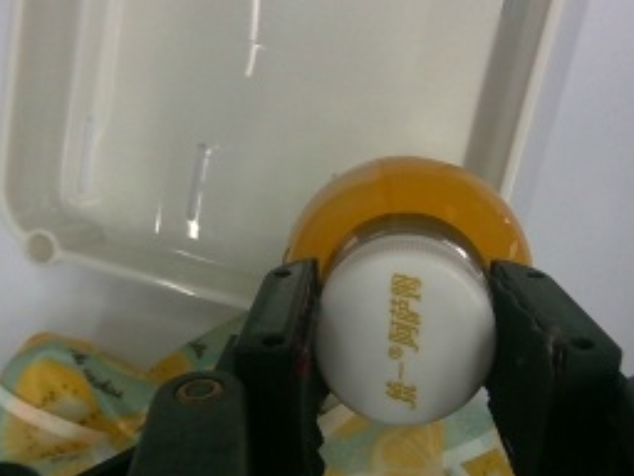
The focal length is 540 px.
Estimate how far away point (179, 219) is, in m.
0.26
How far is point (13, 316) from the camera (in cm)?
27.8
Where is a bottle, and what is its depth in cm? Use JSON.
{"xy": [407, 229], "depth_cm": 10.0}
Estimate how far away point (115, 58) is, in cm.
24.7
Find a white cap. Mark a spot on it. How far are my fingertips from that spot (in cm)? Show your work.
Where the fingertips would meet: at (399, 323), depth ~ 11.4 cm
White cap: at (407, 330), depth ~ 9.1 cm
Forward = object depth - fingertip depth = 9.1 - 11.4 = -2.3 cm
Right of the fingertips ~ -0.1 cm
Down from the fingertips ~ 0.0 cm
Straight-line distance = sqrt(forward**2 + right**2 + down**2) = sqrt((-2.3)**2 + (-0.1)**2 + 0.0**2) = 2.3 cm
